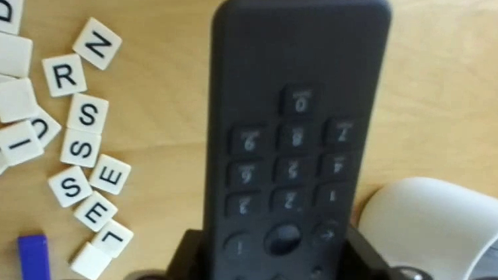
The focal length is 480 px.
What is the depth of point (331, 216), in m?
0.142
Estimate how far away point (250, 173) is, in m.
0.131
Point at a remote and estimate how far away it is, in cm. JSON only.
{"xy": [292, 51], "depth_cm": 11.8}
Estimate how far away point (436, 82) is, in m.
0.339
